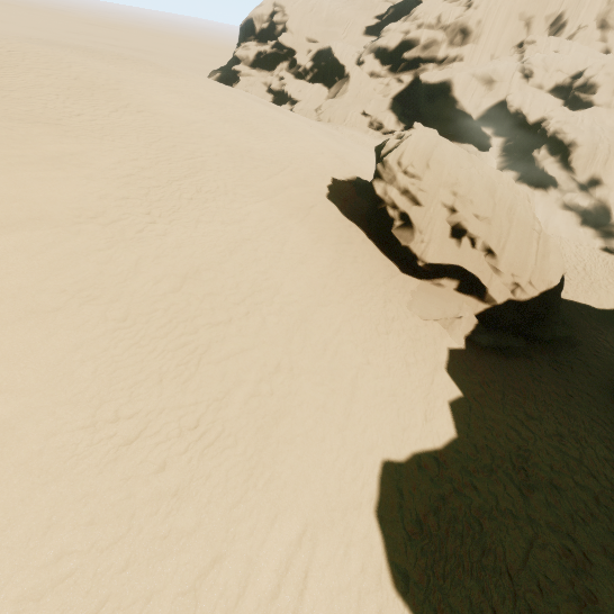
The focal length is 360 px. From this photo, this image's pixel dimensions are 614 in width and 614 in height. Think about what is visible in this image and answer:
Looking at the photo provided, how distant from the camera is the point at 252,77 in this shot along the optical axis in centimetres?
6194

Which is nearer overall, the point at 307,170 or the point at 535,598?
the point at 535,598

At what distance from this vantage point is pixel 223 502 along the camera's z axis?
6277 mm

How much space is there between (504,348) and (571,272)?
42.3 feet

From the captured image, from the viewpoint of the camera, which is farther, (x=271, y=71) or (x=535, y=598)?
(x=271, y=71)

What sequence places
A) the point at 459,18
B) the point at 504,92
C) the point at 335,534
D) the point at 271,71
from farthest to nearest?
1. the point at 271,71
2. the point at 459,18
3. the point at 504,92
4. the point at 335,534

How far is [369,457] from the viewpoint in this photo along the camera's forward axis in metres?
8.11

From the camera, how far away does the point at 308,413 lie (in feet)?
26.8

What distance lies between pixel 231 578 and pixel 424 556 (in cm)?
384

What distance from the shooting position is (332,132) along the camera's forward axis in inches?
1387

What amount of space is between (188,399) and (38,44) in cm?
2414

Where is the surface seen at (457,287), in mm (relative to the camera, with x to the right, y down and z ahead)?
(6039, -784, 14602)

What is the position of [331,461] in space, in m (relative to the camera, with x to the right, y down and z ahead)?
(0.51, 3.30, 7.64)

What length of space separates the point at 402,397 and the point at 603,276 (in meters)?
20.5

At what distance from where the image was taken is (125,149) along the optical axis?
12.8 m

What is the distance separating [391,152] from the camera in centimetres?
1491

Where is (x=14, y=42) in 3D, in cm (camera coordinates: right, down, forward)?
(-1486, -1342, 1819)

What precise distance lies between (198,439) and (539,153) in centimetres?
3588

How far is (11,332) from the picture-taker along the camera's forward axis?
22.1 feet

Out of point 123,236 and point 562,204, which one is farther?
point 562,204

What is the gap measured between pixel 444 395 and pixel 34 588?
383 inches

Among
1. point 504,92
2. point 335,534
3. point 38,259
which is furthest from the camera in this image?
point 504,92

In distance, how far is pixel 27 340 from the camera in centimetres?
676
